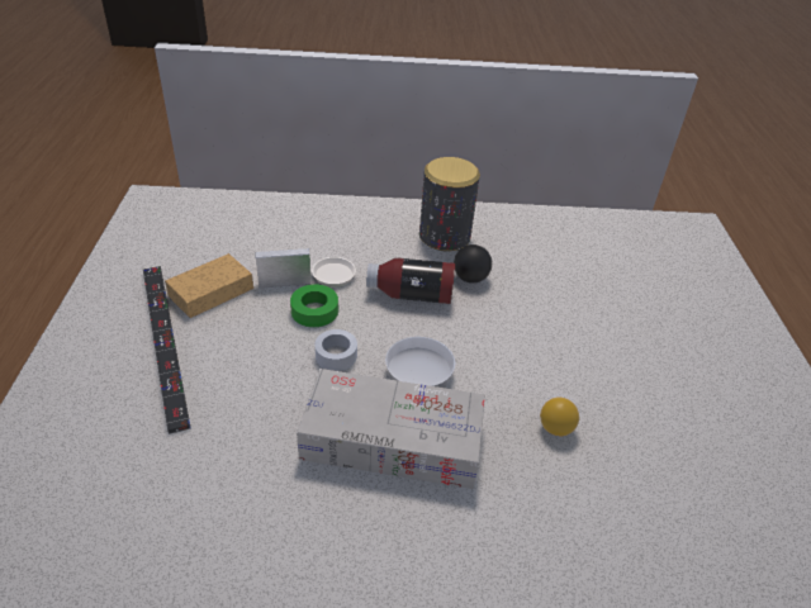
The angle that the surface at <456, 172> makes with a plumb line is 90°.
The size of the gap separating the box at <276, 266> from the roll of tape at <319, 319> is 2.3 centimeters.
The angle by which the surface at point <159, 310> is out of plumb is 90°.
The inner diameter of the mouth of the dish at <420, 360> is 7.5 centimeters.
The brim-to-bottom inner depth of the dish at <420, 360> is 1.4 centimeters.
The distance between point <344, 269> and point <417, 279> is 12.1 centimeters.
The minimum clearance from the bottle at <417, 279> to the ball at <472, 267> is 0.7 centimeters.
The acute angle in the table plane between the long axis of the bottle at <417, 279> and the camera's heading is 88°.
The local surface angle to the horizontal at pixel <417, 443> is 0°.
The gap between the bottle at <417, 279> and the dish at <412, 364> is 6.9 centimeters.
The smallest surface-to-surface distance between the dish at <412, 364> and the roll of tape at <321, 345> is 3.5 centimeters.
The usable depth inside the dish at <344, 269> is 0.7 centimeters.
